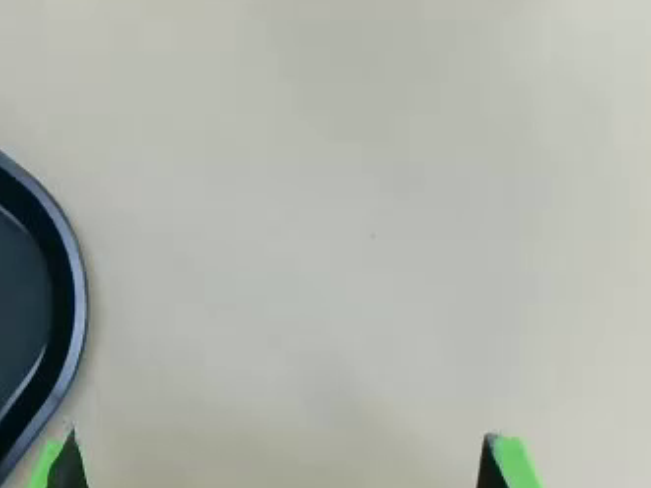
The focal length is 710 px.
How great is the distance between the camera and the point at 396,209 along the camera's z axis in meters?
0.268

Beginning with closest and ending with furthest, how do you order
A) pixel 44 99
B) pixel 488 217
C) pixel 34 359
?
pixel 34 359
pixel 44 99
pixel 488 217

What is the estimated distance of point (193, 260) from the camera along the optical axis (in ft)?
0.819

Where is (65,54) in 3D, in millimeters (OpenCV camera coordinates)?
(-98, -73, 254)

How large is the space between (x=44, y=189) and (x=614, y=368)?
0.231m

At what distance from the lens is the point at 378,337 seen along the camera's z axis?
0.258m

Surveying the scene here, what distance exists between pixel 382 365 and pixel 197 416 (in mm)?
69

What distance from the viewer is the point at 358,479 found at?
0.247 meters

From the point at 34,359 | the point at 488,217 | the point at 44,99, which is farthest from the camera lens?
the point at 488,217

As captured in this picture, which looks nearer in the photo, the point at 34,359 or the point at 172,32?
the point at 34,359

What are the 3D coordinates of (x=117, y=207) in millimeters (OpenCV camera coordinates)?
(-74, -13, 247)

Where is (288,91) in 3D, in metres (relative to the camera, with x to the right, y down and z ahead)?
(-0.014, -0.058, 0.268)

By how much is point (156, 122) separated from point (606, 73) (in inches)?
7.76

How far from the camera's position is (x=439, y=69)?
0.926 ft

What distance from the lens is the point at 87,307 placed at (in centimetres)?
23.3

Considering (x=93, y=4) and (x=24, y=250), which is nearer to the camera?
(x=24, y=250)

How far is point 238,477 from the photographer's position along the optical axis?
0.239 metres

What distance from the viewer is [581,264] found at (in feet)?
0.918

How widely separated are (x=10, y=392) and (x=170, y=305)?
64 millimetres

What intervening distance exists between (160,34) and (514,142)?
0.147 m

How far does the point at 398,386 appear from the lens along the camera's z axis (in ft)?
0.840

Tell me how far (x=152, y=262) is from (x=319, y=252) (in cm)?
6.0
